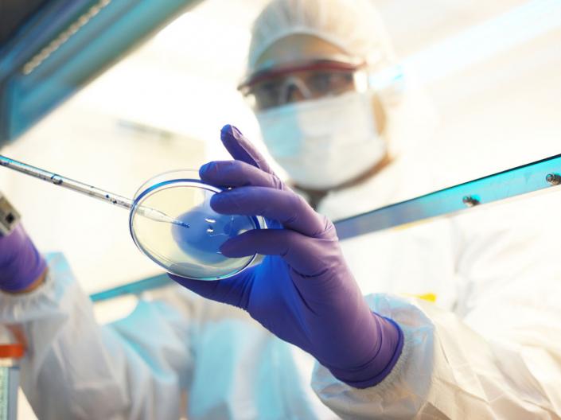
Which object, the clear petri dish seen at (186, 227) or the goggles lens seen at (299, 83), has more distance to the camera?
the goggles lens
Where along the depth axis is the white face mask seen at (323, 139), counting from the camera?
0.847 metres
What distance separates the second purple glove seen at (295, 271) from the white face mask seen at (323, 139)?
0.304 metres
What does the petri dish rim seen at (197, 185) measure lengthwise?
0.093 metres
Depth reading at the petri dish rim seen at (197, 185)?
0.555 metres
